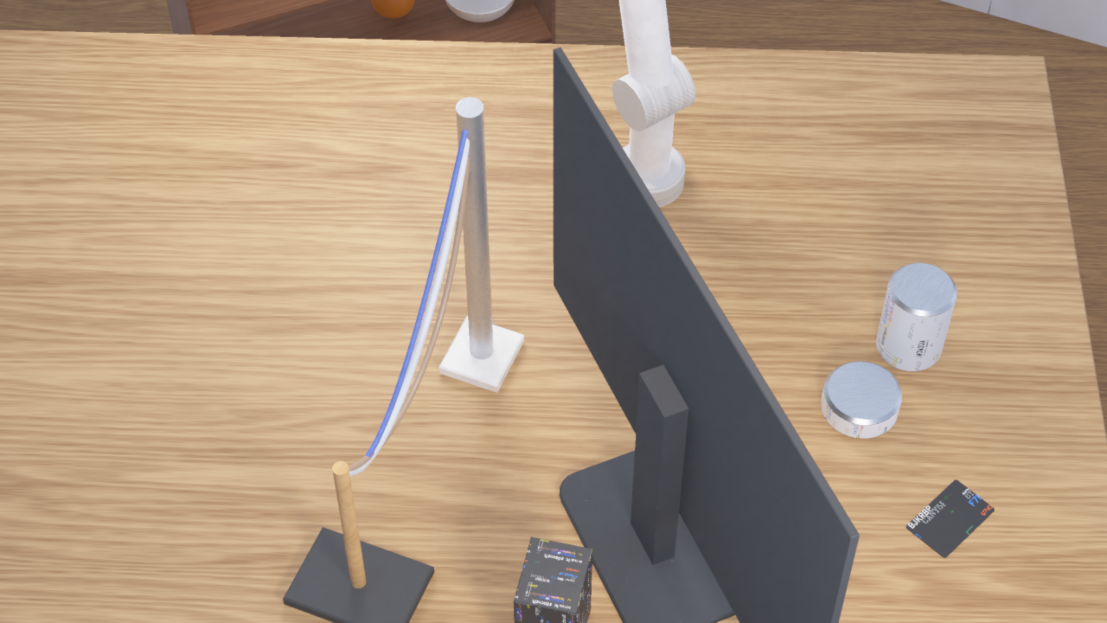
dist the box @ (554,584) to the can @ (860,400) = 0.44 m
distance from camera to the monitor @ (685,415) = 1.81 m
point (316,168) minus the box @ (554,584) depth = 0.49 m
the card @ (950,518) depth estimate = 2.06 m
